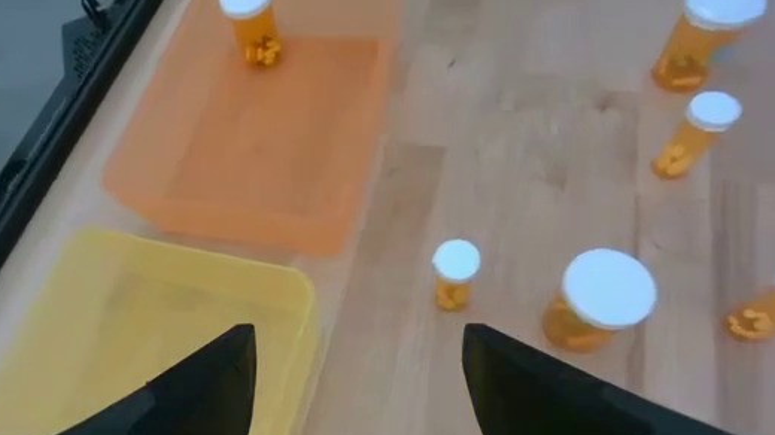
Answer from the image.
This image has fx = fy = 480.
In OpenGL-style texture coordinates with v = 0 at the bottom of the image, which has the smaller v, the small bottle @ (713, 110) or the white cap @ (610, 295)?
The white cap.
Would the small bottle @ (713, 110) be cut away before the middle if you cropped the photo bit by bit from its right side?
Yes.
